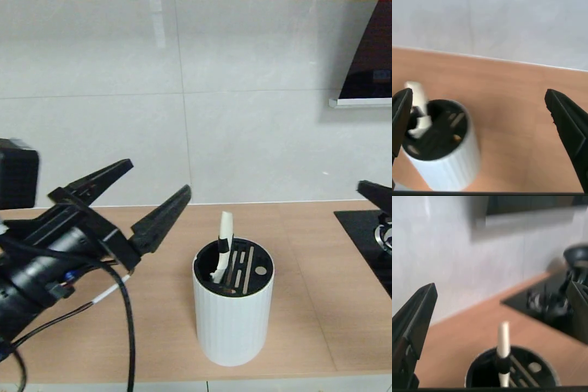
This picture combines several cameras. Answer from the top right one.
Of point x=587, y=26 and the holder @ x=442, y=147, the camera is farther from point x=587, y=26.
The distance between the lens and point x=546, y=184 is 474 mm.
From the lens, point x=538, y=97 is about 685 mm away.
Straight-line distance, the holder @ x=442, y=147 to point x=546, y=184: 300 mm.
Going straight from point x=422, y=166 to point x=466, y=89 covers 434 mm.
Measured from the camera, point x=466, y=89 is 730 mm away.
Point x=477, y=184 and point x=587, y=26 sit about 579 mm from each other.
Checking point x=543, y=13 against point x=422, y=166, the farther from the camera turns out to be point x=543, y=13.
